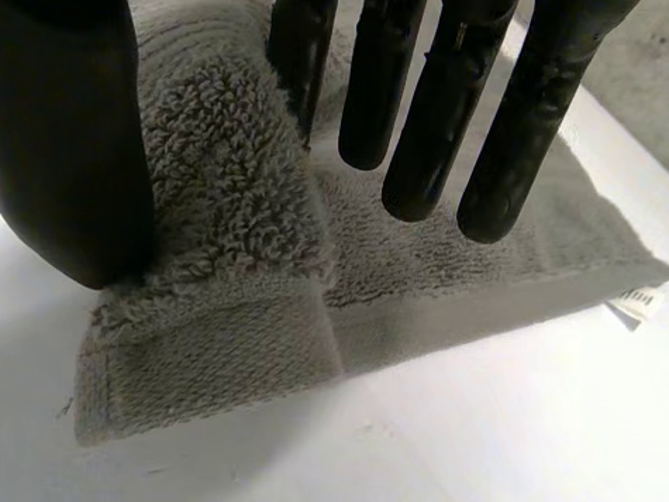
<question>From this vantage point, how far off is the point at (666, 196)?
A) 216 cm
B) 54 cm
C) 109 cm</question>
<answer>B)</answer>
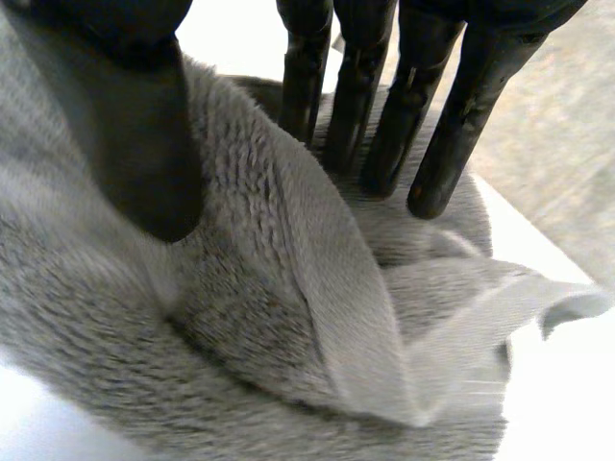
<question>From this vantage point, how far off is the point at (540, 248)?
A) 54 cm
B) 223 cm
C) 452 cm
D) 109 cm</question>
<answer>A)</answer>
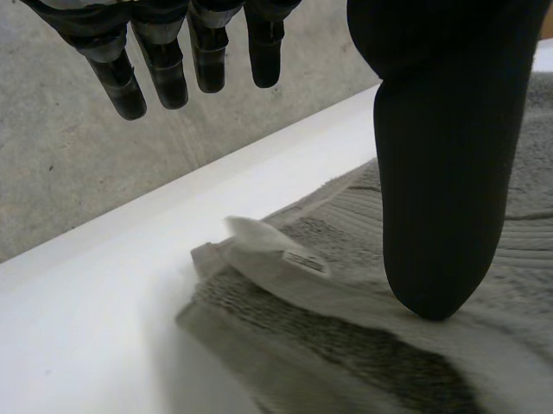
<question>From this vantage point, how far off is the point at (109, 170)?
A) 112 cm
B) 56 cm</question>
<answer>B)</answer>
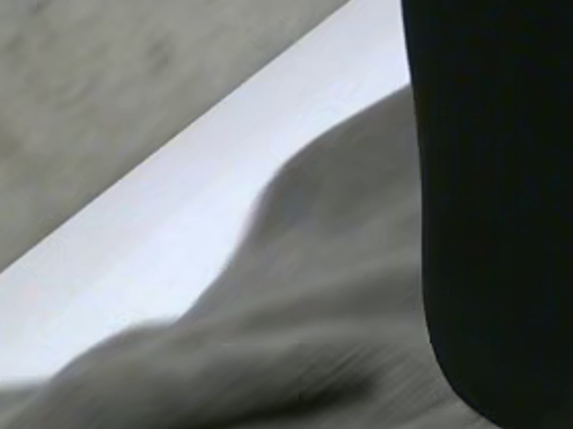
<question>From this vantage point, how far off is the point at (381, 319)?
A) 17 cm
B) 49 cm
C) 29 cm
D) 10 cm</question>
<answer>C)</answer>
